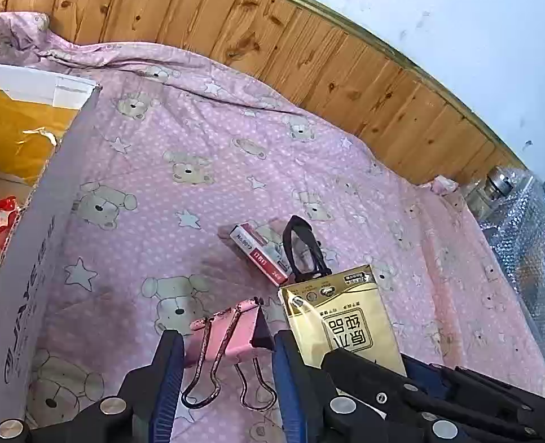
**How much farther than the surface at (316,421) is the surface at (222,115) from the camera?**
43 cm

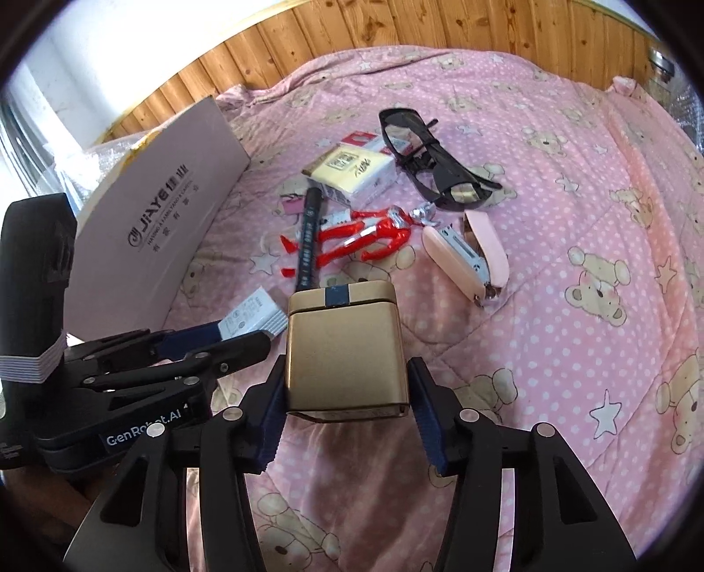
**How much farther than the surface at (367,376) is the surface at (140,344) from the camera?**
4 cm

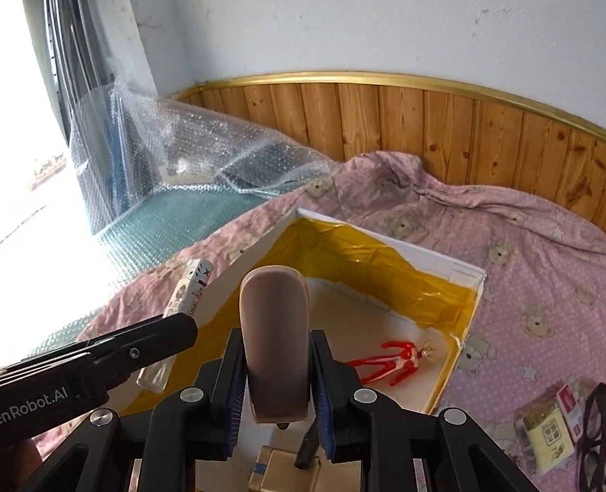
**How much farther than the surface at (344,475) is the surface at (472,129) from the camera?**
22 cm

